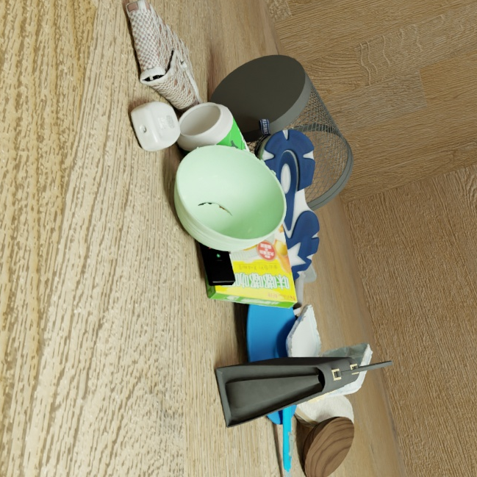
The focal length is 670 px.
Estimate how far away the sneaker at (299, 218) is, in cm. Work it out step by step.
Edges: (268, 136), (307, 270)
True size across the line of sight: about 23.0 cm
Apparent size = sqrt((307 - 268)^2 + (270 - 136)^2) = 140 px
Depth = focal length * true size / apparent size = 670 * 23.0 / 140 = 110.1 cm
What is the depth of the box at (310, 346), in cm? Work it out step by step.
Edges: (289, 330), (363, 381)
True size across the line of sight: about 14.7 cm
Apparent size = sqrt((363 - 289)^2 + (381 - 330)^2) = 90 px
Depth = focal length * true size / apparent size = 670 * 14.7 / 90 = 109.4 cm
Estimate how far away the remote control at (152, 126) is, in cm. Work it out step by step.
Edges: (148, 102), (163, 149)
True size across the line of sight: about 6.3 cm
Apparent size = sqrt((163 - 148)^2 + (149 - 102)^2) = 49 px
Depth = focal length * true size / apparent size = 670 * 6.3 / 49 = 86.1 cm
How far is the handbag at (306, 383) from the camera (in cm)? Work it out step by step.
Edges: (219, 396), (391, 363)
True size across the line of sight: about 22.5 cm
Apparent size = sqrt((391 - 219)^2 + (396 - 363)^2) = 175 px
Depth = focal length * true size / apparent size = 670 * 22.5 / 175 = 86.1 cm
